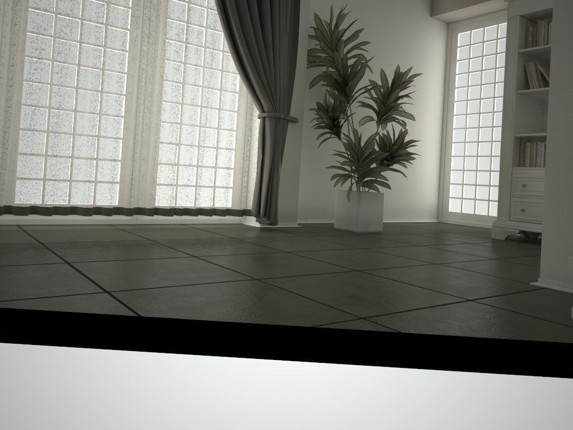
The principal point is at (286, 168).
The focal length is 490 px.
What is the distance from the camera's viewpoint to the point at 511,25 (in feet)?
14.7

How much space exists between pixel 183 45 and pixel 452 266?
245 cm

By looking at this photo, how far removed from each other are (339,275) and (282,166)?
2.21 meters

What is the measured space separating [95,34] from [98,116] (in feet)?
1.82

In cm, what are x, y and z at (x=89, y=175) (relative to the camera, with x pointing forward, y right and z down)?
(331, -132, 5)

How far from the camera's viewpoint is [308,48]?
194 inches

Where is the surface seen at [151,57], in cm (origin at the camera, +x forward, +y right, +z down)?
(364, -100, -82)

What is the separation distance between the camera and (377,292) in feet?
6.41

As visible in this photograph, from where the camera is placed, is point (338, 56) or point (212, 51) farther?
point (338, 56)

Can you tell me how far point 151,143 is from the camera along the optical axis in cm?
363

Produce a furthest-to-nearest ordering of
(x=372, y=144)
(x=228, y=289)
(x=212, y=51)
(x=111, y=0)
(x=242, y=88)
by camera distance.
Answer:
(x=372, y=144) > (x=242, y=88) > (x=212, y=51) > (x=111, y=0) > (x=228, y=289)

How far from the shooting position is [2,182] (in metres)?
3.02

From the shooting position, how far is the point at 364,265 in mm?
2593

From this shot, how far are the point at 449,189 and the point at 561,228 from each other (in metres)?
3.90

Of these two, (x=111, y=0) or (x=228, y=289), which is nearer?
(x=228, y=289)

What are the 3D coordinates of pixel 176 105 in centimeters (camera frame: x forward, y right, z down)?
(368, -82, -47)

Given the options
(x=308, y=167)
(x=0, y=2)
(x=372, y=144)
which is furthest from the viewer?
(x=308, y=167)

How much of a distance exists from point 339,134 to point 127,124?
6.20 ft

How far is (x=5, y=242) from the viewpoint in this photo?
2.63 meters

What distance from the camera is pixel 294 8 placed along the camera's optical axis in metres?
4.22

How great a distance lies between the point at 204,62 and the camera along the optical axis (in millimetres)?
3846

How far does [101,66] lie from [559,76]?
2.75 m

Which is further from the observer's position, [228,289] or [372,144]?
[372,144]
